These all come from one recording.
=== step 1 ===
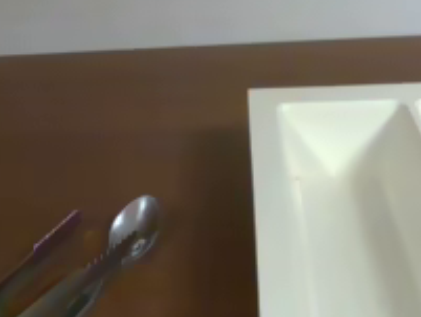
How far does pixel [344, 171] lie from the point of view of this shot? 42.2cm
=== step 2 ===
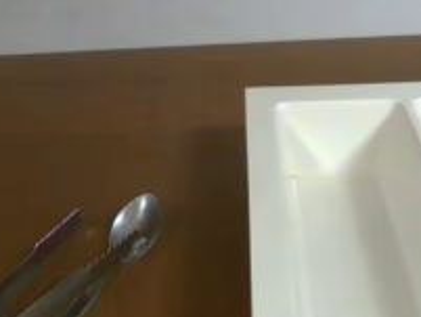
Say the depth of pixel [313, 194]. 41.5cm
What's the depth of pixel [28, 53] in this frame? 61.6cm
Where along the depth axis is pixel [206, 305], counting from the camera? 34.0cm
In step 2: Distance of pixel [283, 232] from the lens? 31.9cm
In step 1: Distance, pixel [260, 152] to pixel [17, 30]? 32.5cm
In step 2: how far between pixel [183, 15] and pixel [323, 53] 12.4cm
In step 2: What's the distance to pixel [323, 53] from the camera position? 57.8cm
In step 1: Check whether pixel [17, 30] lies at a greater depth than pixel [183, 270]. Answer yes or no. Yes
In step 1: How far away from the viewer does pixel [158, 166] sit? 44.7cm
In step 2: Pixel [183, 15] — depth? 59.3cm
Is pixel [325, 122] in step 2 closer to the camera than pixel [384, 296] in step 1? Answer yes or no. No
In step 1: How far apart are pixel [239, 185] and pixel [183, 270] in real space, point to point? 8.2cm
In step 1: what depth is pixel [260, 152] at 37.4cm
